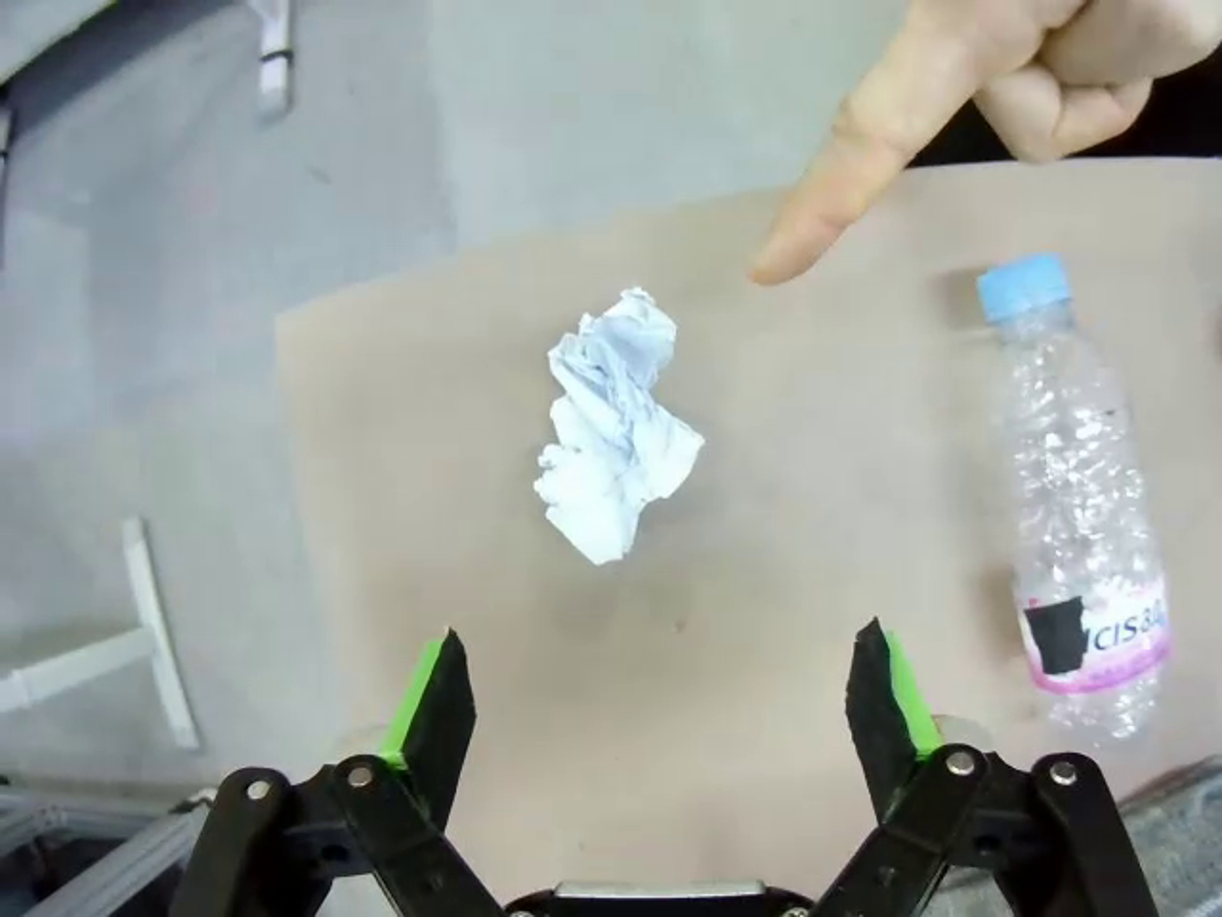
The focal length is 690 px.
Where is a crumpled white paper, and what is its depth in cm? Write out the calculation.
Position in the image: (615, 425)
Edges: (607, 561), (639, 286)
Apparent size = √((639 − 607)² + (561 − 286)²) = 277 px
Physical size ≈ 8.0 cm
Depth = focal length × physical size / apparent size = 690 × 8.0 / 277 = 19.9 cm
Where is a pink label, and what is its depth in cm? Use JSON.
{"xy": [1121, 644], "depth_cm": 17.5}
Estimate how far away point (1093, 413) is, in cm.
18.1
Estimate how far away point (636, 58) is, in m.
1.088
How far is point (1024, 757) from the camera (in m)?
0.228
